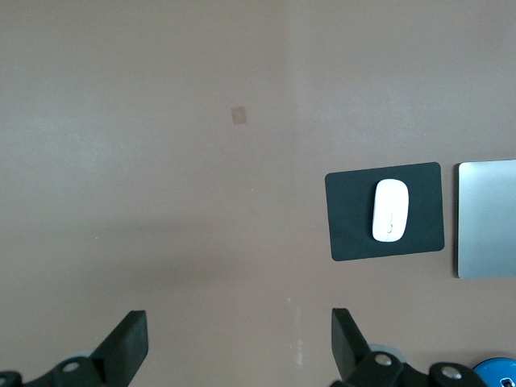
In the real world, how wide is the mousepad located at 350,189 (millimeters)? 206
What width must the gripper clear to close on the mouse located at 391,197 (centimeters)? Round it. 6
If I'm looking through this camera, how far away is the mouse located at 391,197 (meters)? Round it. 0.55
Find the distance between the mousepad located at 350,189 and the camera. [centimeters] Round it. 56
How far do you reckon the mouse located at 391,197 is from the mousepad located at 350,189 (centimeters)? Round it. 7
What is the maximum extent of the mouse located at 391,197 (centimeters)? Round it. 11
